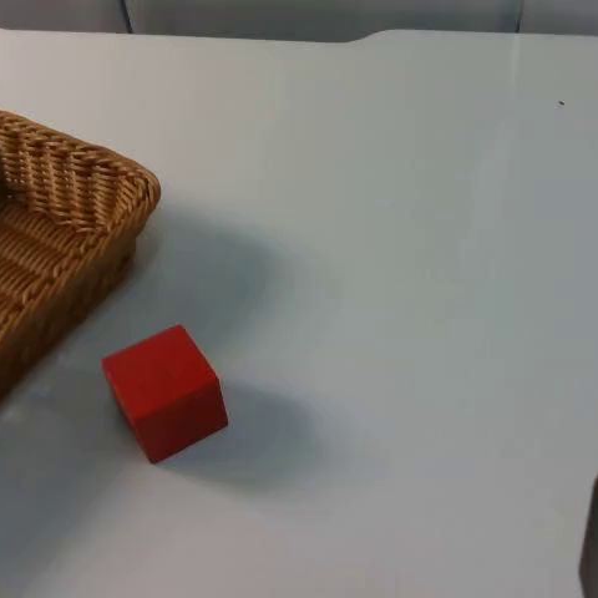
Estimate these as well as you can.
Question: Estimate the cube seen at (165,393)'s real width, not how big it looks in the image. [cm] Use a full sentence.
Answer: To fit around the cube seen at (165,393), the fingers should spread 5.3 cm.

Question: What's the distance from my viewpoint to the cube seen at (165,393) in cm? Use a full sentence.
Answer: In this image, the depth of the cube seen at (165,393) is roughly 41.1 cm.

